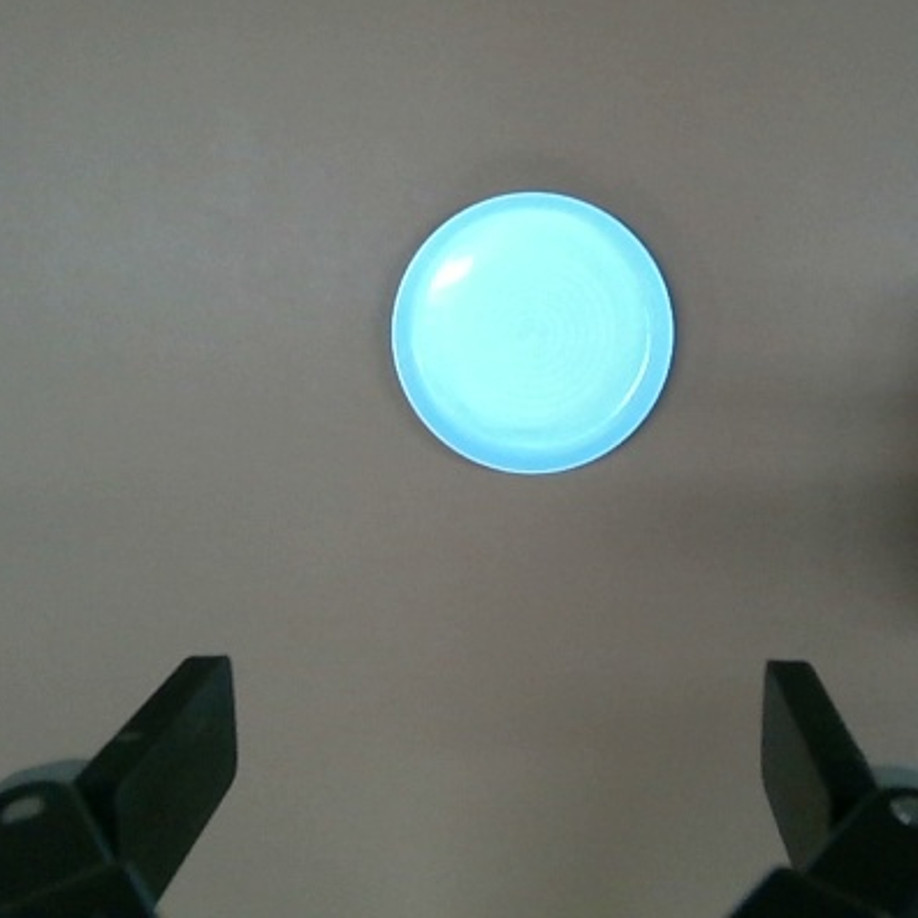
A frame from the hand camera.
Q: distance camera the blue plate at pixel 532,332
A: 60.7 centimeters
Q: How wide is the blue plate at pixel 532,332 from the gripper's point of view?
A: 18.7 centimeters
